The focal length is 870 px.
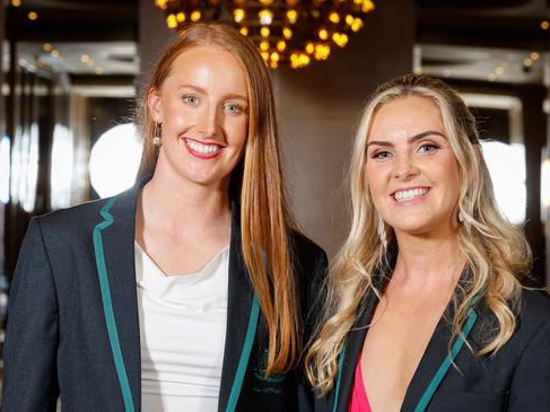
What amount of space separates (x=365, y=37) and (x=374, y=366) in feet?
16.2

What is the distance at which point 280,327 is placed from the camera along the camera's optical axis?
7.35 feet

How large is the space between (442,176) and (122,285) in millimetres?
826

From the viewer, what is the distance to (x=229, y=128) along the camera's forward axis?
2233mm

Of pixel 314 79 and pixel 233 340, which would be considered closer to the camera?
pixel 233 340

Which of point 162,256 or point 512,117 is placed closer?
point 162,256

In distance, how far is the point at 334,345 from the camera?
88.1 inches

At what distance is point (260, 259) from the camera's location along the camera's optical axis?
226 cm

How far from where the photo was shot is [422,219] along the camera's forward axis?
7.15ft

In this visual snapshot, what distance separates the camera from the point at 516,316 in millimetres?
1944

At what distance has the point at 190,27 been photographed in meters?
2.33

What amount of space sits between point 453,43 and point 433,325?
499 cm

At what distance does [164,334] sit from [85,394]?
23 centimetres

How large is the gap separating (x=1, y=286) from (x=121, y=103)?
1726 mm

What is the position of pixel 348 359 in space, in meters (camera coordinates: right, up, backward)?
(0.18, -0.38, -2.18)

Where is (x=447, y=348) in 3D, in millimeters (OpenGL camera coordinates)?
(398, -328, -2003)

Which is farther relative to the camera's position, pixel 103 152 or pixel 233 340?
pixel 103 152

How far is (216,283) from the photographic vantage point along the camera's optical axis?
87.6 inches

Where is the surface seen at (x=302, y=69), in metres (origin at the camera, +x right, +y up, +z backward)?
(0.21, 1.06, -6.78)

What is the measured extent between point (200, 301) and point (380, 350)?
47 cm

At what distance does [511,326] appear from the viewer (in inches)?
75.3
